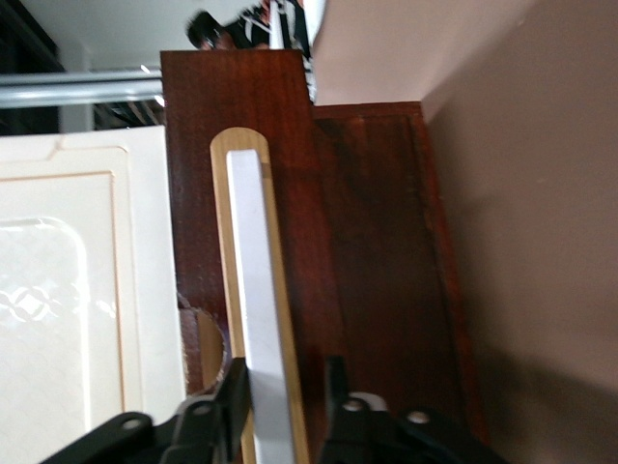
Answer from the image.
Shift the hand to face the bar at column 256, row 271: how much over and up or down in cm?

0.9 cm left and 4.2 cm up

